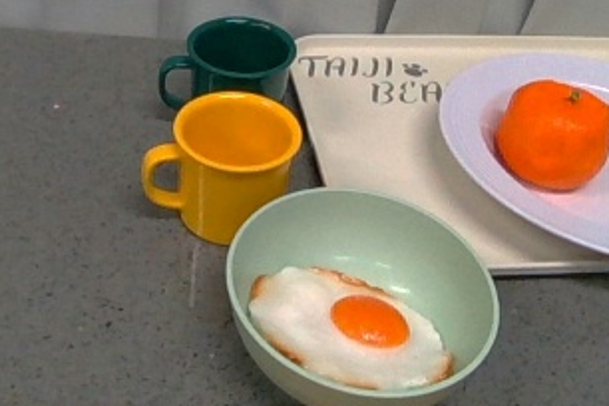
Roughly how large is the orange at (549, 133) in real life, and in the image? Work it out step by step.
True size ≈ 7.0 cm
Endpoints: (503, 118), (608, 153)
Apparent size = √((608 − 503)² + (153 − 118)²) = 111 px
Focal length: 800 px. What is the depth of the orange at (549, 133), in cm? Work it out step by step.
Distance = focal length × true size ÷ apparent size = 800 × 7.0 ÷ 111 = 50.5 cm
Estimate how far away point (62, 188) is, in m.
0.53
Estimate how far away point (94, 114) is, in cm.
60.5
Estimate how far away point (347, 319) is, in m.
0.41
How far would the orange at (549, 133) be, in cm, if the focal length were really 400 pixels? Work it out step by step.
Distance = focal length × true size ÷ apparent size = 400 × 7.0 ÷ 111 = 25.2 cm
